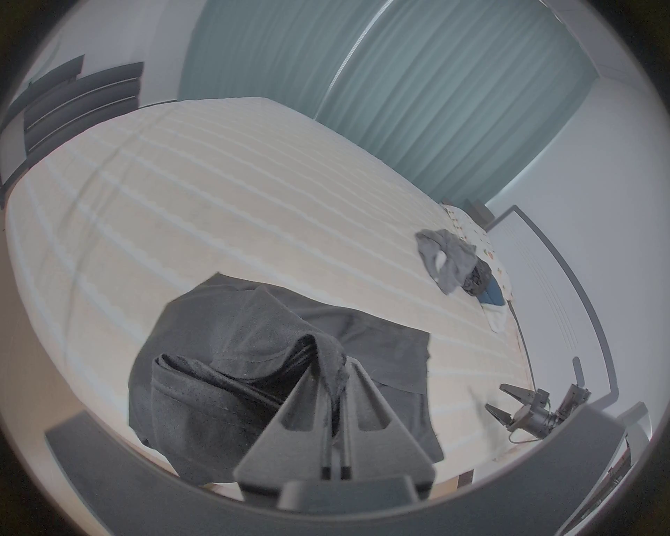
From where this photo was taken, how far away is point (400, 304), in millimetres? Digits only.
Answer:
351
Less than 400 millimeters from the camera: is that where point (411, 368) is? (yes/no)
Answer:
yes
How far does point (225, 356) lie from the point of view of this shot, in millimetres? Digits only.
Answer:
148
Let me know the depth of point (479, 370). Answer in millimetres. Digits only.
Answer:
366
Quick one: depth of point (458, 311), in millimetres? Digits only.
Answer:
463
